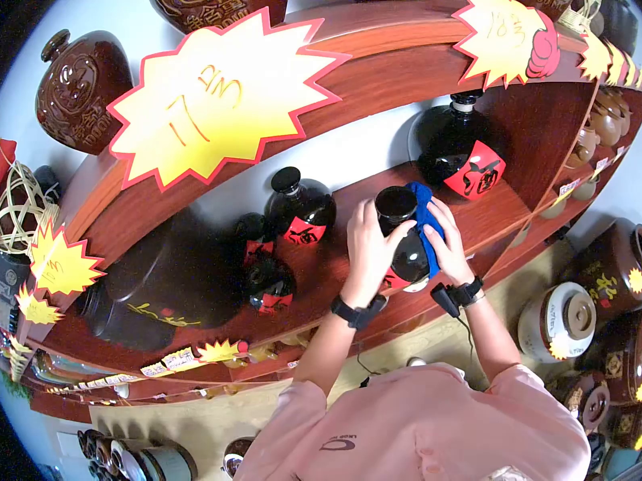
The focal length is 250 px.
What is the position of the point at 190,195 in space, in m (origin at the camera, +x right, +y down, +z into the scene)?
(-0.101, -0.035, 0.169)

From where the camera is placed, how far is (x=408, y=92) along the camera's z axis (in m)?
0.150

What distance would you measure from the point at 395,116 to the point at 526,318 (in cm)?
134.2

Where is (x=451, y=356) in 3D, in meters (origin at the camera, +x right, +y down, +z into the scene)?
(0.773, 0.707, 1.221)

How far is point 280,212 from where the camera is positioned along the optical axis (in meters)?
0.517

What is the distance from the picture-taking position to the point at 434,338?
1324mm

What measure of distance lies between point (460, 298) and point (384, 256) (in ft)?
0.567

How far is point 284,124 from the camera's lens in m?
0.142

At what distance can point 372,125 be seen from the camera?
550mm

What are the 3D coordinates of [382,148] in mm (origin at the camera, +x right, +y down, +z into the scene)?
(150, -232, 577)

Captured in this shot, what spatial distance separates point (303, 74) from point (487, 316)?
41.7 cm

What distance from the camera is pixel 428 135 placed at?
45.2 centimetres

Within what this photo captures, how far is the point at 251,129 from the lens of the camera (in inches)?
5.42

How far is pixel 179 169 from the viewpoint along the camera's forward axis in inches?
5.52

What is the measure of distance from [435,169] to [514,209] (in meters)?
0.263

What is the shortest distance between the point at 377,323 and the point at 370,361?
56.9cm

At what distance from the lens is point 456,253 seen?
0.358 meters
